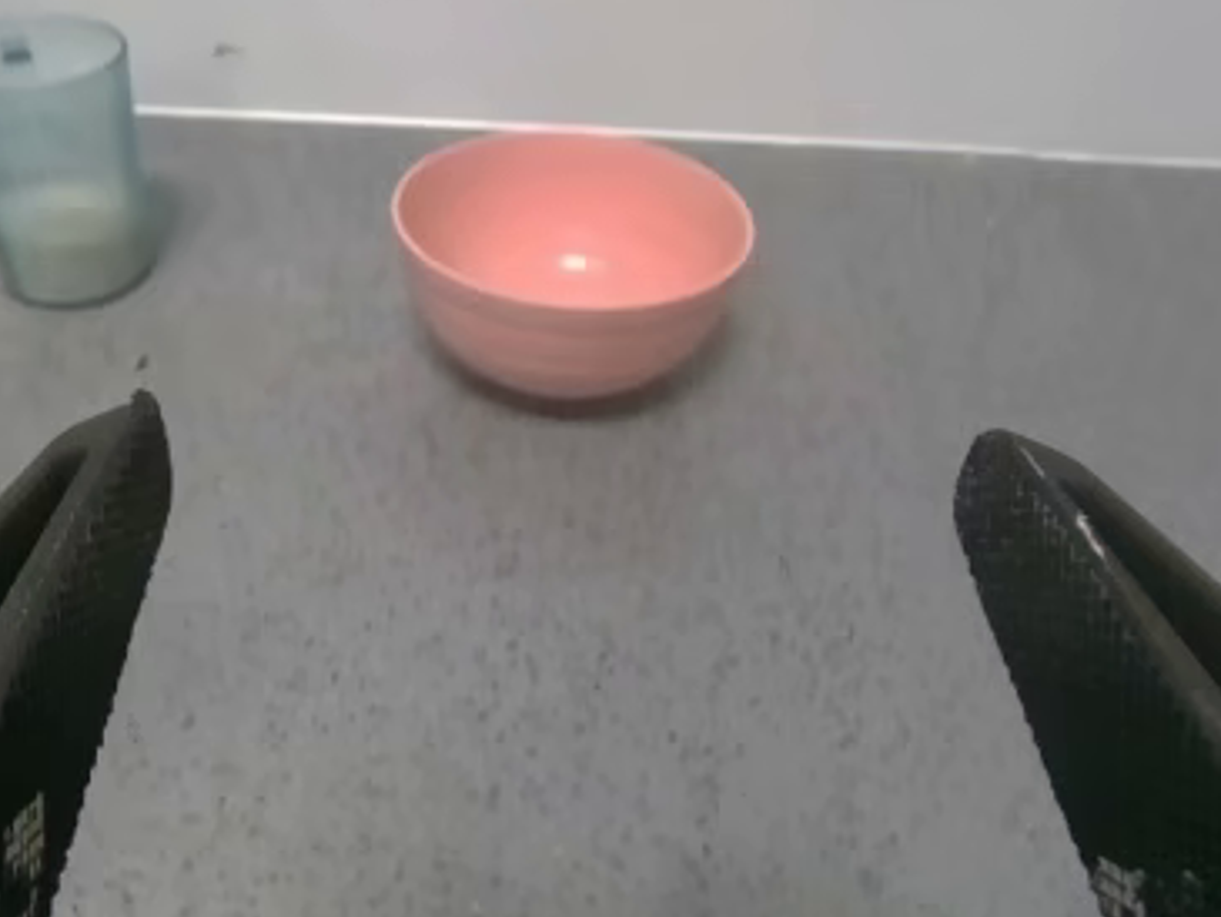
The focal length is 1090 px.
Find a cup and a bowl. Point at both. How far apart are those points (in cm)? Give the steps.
Cup: pixel (38, 158), depth ≈ 45.3 cm
Bowl: pixel (573, 259), depth ≈ 51.4 cm
Gap in the image plane ≈ 23.1 cm
Depth gap = 51.4 - 45.3 = 6.1 cm
Straight-line distance = √(gap in the image plane² + depth gap²) = √(23.1² + 6.1²) = 23.9 cm
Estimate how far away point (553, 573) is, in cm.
39.6
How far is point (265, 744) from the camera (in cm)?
33.9
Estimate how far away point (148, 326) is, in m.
0.502
